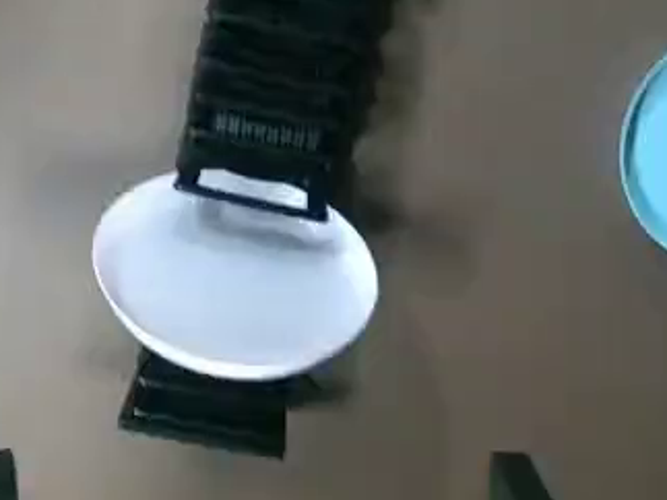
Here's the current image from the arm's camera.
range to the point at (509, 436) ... 66.5 centimeters
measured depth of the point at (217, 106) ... 54.9 centimeters
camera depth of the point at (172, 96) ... 58.0 centimeters
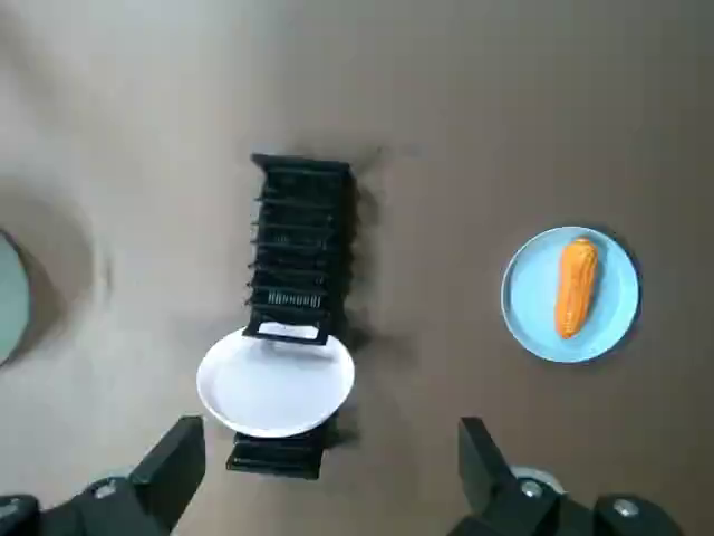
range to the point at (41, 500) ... 62.9 centimeters
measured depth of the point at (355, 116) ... 58.8 centimeters
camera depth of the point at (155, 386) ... 61.6 centimeters
